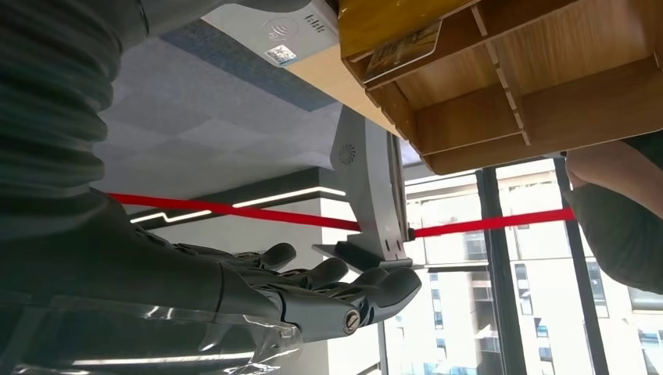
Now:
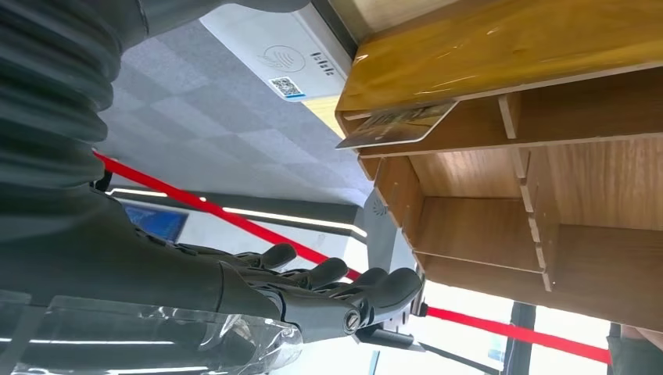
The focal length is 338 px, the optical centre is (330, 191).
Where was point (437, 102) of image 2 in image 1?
[426, 25]
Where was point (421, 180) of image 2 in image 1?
[409, 99]
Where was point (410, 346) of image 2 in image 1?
[411, 267]
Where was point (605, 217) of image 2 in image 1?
[551, 79]
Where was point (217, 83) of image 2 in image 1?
[141, 90]
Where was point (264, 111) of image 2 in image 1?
[199, 103]
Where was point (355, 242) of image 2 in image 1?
[328, 201]
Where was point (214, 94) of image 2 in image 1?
[141, 101]
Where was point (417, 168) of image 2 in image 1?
[404, 89]
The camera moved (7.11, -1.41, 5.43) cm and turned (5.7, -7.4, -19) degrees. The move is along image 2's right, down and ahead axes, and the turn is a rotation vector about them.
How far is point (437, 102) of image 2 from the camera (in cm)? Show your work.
Same point in image 1: (426, 25)
Lens distortion: small
Corrected for the turn = (426, 25) rotated by (-5.7, 7.4, 19) degrees = (515, 104)
Disparity in x = 515 − 437 = 78 px
Pixels from centre = 515 − 330 = 185 px
Depth = (focal length × move right − pixels from centre × move ahead) / disparity = (338 × 7.11 − 185 × 5.43) / 78 = (2403.18 − 1004.55) / 78 = 1398.63 / 78 = 17.9 cm
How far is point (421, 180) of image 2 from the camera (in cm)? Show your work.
Same point in image 1: (409, 99)
Lens distortion: small
Corrected for the turn = (409, 99) rotated by (-5.7, 7.4, 19) degrees = (475, 169)
Disparity in x = 475 − 421 = 54 px
Pixels from centre = 475 − 330 = 145 px
Depth = (focal length × move right − pixels from centre × move ahead) / disparity = (338 × 7.11 − 145 × 5.43) / 54 = (2403.18 − 787.35) / 54 = 1615.83 / 54 = 29.9 cm
